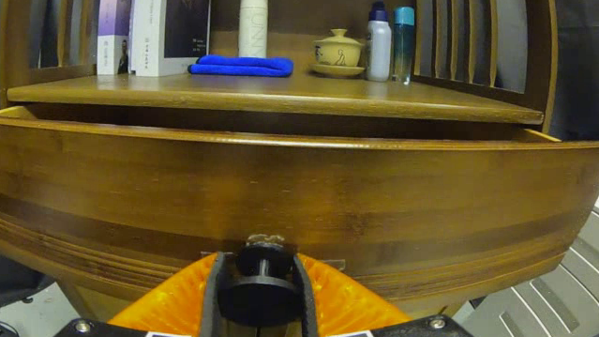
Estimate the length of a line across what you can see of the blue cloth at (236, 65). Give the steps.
Actual span ≈ 13.3 cm
Opposite edges: (192, 64), (292, 67)
Span in pixels = √((292 − 192)² + (67 − 64)²) = 100 px
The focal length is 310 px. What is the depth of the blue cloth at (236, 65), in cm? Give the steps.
Distance from the camera = focal length × actual span ÷ span in pixels = 310 × 13.3 ÷ 100 = 41.2 cm
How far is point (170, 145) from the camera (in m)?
0.127
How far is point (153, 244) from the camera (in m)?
0.139
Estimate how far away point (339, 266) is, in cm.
13.4
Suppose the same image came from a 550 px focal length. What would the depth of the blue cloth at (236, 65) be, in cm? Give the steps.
Distance from the camera = focal length × actual span ÷ span in pixels = 550 × 13.3 ÷ 100 = 73.2 cm
